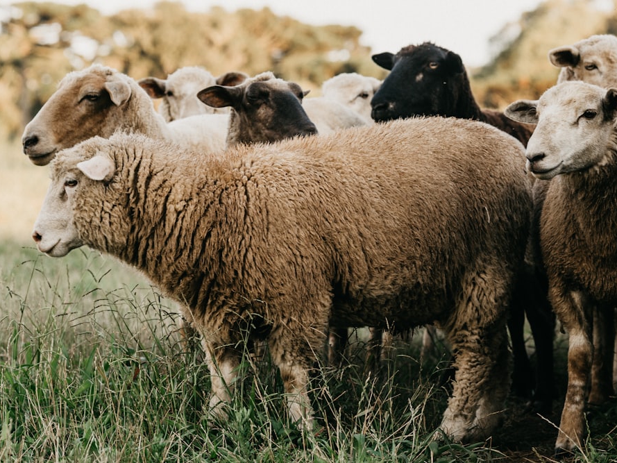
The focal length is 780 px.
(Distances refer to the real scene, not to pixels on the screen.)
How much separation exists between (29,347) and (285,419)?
162 centimetres

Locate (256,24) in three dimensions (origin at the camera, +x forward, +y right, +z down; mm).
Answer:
(27049, -1799, -7154)

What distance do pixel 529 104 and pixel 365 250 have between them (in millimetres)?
1409

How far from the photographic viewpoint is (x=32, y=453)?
12.0 feet

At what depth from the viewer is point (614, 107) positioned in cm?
400

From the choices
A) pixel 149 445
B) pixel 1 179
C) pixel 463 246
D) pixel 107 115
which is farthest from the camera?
pixel 1 179

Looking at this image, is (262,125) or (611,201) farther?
(262,125)

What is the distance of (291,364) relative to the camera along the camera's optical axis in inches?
152

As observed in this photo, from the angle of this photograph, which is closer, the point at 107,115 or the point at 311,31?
the point at 107,115

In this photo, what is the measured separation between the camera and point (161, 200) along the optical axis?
3907 mm

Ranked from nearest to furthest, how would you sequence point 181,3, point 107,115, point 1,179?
point 107,115 → point 1,179 → point 181,3

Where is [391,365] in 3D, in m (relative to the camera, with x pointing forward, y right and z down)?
(5.21, 0.55, 0.90)

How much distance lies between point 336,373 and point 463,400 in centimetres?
71

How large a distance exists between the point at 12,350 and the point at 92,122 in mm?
1555

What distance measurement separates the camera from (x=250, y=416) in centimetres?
381

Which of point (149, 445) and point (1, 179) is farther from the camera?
point (1, 179)

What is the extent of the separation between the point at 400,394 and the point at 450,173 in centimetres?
122

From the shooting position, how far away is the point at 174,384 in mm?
4035

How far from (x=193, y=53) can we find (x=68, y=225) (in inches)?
831

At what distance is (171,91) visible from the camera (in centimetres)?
721

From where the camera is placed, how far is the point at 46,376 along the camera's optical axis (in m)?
4.11

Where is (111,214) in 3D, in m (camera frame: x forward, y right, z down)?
(3.88, -0.97, -0.09)

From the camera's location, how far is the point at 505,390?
4587 millimetres
